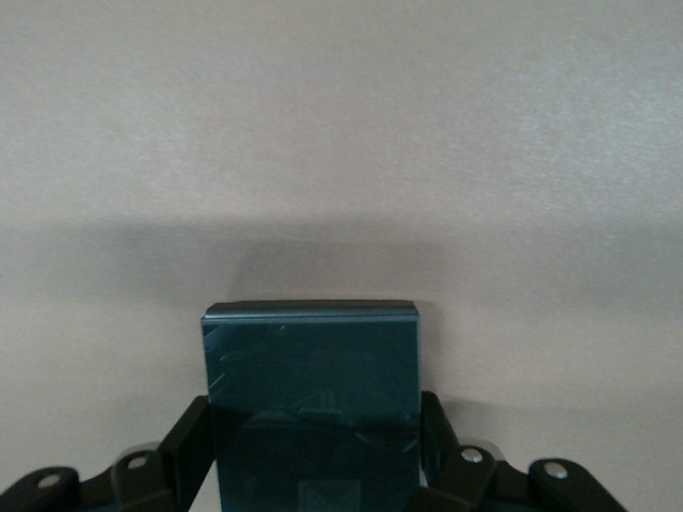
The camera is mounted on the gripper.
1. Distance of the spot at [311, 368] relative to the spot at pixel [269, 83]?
I'd say 94 millimeters.
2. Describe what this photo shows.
A dark, blue-green boxy object with a shiny, scratched-looking front sits between the two black jaws of a gripper at the bottom of the view. Behind it is a plain, pale grey-beige surface with soft shadows across it. Nothing else stands out in the scene.
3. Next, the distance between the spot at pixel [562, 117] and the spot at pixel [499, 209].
I'd say 33 millimeters.
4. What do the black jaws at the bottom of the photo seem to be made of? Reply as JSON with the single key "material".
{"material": "plastic"}
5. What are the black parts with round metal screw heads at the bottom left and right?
The gripper's fingers
